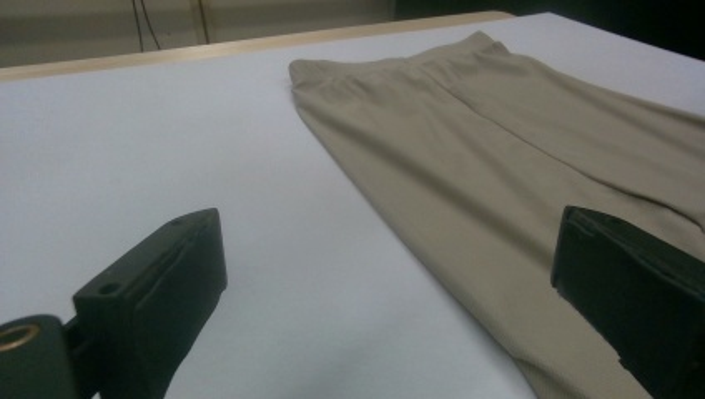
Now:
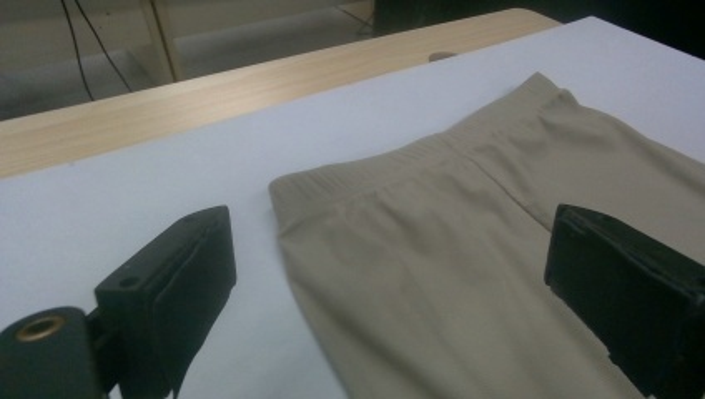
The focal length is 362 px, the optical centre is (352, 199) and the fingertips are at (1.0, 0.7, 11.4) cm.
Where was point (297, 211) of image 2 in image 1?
[304, 76]
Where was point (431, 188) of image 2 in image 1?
[387, 76]
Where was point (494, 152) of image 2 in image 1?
[435, 65]
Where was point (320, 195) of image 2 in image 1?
[318, 72]
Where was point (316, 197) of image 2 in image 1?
[316, 72]
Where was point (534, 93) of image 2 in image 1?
[474, 42]
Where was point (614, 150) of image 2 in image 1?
[527, 74]
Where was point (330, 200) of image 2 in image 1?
[324, 74]
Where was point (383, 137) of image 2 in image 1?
[364, 58]
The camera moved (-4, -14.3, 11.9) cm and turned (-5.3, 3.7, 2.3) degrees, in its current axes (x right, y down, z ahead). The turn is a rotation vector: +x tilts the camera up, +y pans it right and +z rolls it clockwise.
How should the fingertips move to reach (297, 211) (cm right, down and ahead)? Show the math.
Same point in image 1: (304, 76)
Lens distortion: small
With the camera's turn undone = (304, 76) rotated by (5.3, -3.7, -2.3) degrees = (272, 38)
Shift in y = 38 - 211 = -173 px
Pixels from centre = 38 - 199 = -161 px
Depth = (focal length * move down - pixels from centre * move ahead) / shift = (362 * (-14.3) - (-161) * 11.9) / (-173) = (-5176.6 - (-1915.9)) / (-173) = -3260.7 / (-173) = 18.8 cm
Right of the camera = (x - centre x) * depth / focal length = (297 - 352) * 18.8 / 362 = -2.9 cm
Down from the camera = (y - centre y) * depth / focal length = (211 - 199) * 18.8 / 362 = 0.6 cm
From the fingertips = (right, down, depth) - fingertips = (-2.9, 0.6, 18.8) - (1.0, 0.7, 11.4) = (-3.9, -0.1, 7.4) cm
Is that point where the fingertips would close? no
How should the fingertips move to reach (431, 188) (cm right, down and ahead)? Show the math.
Same point in image 1: (387, 76)
Lens distortion: small
With the camera's turn undone = (387, 76) rotated by (5.3, -3.7, -2.3) degrees = (359, 37)
Shift in y = 37 - 188 = -151 px
Pixels from centre = 37 - 199 = -162 px
Depth = (focal length * move down - pixels from centre * move ahead) / shift = (362 * (-14.3) - (-162) * 11.9) / (-151) = (-5176.6 - (-1927.8)) / (-151) = -3248.8 / (-151) = 21.5 cm
Right of the camera = (x - centre x) * depth / focal length = (431 - 352) * 21.5 / 362 = 4.7 cm
Down from the camera = (y - centre y) * depth / focal length = (188 - 199) * 21.5 / 362 = -0.7 cm
From the fingertips = (right, down, depth) - fingertips = (4.7, -0.7, 21.5) - (1.0, 0.7, 11.4) = (3.7, -1.4, 10.1) cm
Is that point where the fingertips would close? no
